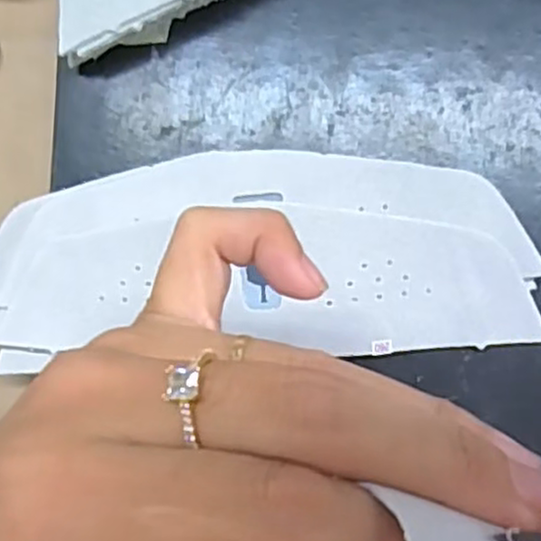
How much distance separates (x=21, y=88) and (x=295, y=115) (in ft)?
0.418

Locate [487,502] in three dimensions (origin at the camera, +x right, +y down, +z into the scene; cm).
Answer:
(3.7, 4.0, 12.4)

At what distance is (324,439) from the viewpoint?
0.118 m

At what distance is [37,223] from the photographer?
273mm

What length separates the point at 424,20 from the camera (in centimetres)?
27.3

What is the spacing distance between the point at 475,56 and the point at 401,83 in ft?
0.098

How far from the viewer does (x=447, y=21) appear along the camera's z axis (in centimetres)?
27.2

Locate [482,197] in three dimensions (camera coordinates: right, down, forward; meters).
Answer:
(0.077, -0.027, 0.258)

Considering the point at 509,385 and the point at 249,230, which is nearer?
the point at 249,230

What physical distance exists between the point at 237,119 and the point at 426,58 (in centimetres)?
7.7

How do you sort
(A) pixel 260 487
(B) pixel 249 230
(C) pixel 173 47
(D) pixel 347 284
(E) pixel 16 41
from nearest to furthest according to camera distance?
(A) pixel 260 487 → (B) pixel 249 230 → (D) pixel 347 284 → (C) pixel 173 47 → (E) pixel 16 41

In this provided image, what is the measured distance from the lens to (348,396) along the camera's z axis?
12.2 cm

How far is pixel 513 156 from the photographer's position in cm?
26.9

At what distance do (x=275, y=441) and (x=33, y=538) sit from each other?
0.041 meters

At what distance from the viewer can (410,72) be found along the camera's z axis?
273mm

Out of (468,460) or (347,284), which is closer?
(468,460)

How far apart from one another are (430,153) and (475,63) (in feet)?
0.128

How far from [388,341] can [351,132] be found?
82 millimetres

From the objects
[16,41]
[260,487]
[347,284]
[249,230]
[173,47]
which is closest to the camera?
[260,487]

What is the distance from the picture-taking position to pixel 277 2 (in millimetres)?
280

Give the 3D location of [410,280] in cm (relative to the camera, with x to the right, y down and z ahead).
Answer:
(5.1, 0.3, 25.9)

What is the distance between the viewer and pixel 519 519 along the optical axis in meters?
0.125
